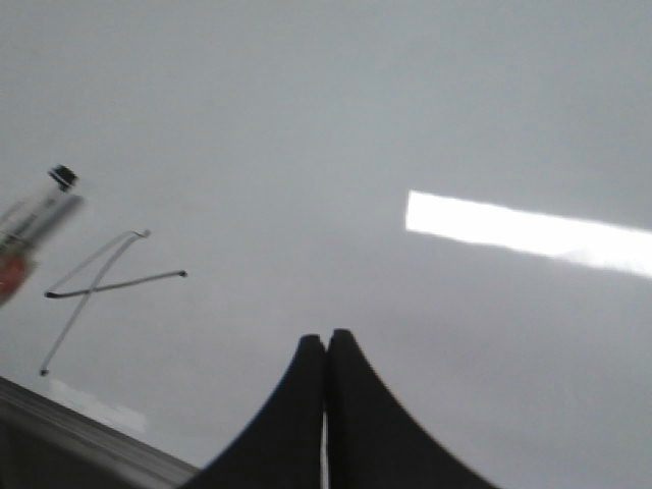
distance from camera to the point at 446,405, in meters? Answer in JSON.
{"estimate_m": 0.240}
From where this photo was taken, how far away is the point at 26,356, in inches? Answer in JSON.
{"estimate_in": 11.4}
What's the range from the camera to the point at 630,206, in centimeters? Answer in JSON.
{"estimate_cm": 25.9}
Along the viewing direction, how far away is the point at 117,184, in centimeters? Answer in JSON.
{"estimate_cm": 32.8}
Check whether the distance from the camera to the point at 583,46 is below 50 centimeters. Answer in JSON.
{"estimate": true}
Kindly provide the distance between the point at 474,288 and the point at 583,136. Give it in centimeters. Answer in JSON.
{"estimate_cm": 10.7}
